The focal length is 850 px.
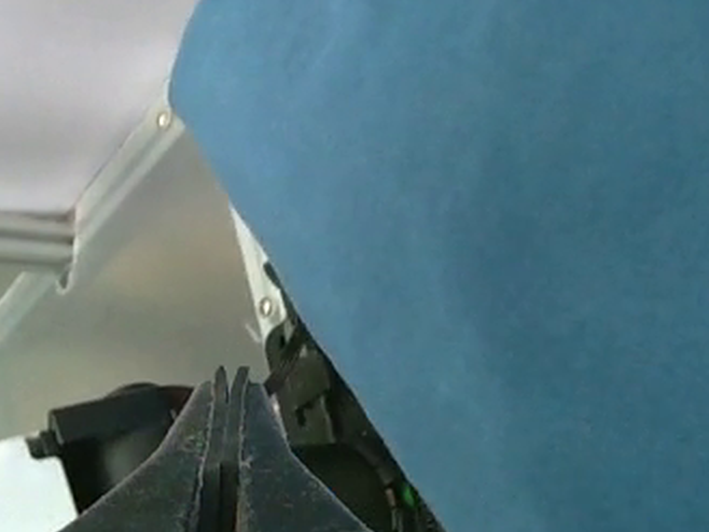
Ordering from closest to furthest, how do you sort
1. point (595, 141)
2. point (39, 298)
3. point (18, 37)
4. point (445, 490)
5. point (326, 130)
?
1. point (595, 141)
2. point (445, 490)
3. point (326, 130)
4. point (18, 37)
5. point (39, 298)

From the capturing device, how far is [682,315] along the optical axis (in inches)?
6.69

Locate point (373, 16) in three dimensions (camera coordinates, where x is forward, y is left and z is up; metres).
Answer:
(0.233, -0.005, 0.068)

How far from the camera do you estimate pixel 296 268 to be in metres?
0.25

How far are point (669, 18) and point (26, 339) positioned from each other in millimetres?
595

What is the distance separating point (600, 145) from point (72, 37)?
1.213ft

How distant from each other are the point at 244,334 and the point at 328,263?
0.22 metres

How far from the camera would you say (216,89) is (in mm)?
268

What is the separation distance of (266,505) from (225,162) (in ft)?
0.63

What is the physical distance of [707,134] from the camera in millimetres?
169

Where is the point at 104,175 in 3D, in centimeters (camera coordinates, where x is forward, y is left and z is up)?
(58.4, 17.6, 6.4)

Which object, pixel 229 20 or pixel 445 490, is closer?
pixel 445 490

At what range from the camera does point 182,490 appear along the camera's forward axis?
93mm

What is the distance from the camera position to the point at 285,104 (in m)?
0.25

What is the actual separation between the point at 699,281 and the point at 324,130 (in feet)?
0.37

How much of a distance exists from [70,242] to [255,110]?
38.8 centimetres

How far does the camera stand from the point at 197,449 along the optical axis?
4.20 inches

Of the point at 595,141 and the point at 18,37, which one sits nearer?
the point at 595,141

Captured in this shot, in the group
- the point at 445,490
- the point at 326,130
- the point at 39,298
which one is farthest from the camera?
the point at 39,298

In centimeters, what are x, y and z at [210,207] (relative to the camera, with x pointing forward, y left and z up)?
(48.5, 8.4, 3.4)

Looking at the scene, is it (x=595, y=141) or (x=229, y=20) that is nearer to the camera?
(x=595, y=141)

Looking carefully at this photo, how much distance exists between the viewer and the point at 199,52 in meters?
0.27

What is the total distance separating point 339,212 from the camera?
0.780 feet
